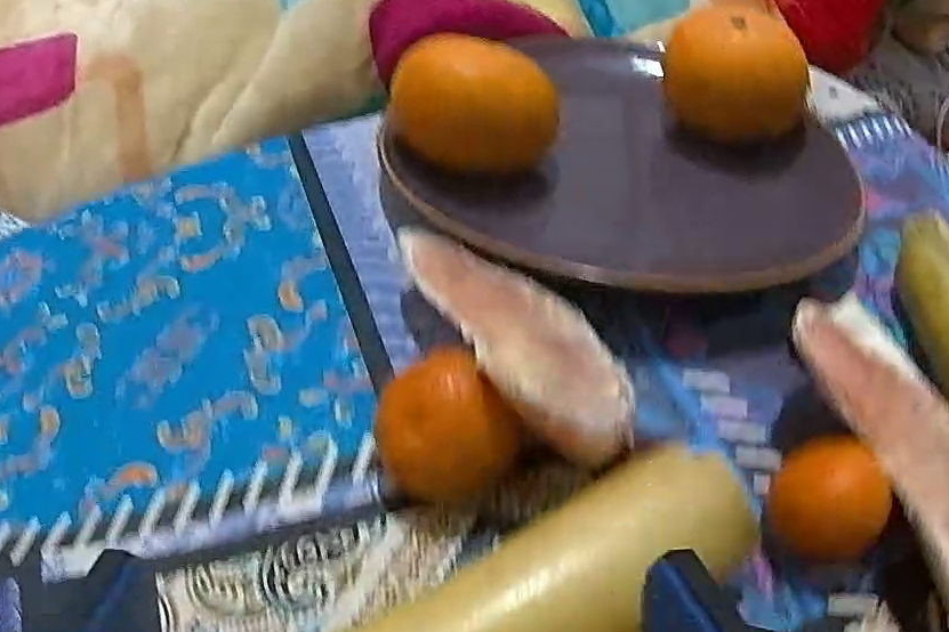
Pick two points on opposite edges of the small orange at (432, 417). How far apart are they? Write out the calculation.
Physical size ≈ 3.5 cm
Edge pixels: (400, 373), (486, 490)
Apparent size = √((486 − 400)² + (490 − 373)²) = 145 px
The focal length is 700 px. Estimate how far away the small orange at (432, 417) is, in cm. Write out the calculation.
Depth = focal length × physical size ÷ apparent size = 700 × 3.5 ÷ 145 = 16.9 cm
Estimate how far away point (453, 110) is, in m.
0.230
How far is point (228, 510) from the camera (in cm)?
18.1
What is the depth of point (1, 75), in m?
0.442
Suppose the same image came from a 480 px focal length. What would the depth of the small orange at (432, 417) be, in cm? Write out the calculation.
Depth = focal length × physical size ÷ apparent size = 480 × 3.5 ÷ 145 = 11.6 cm
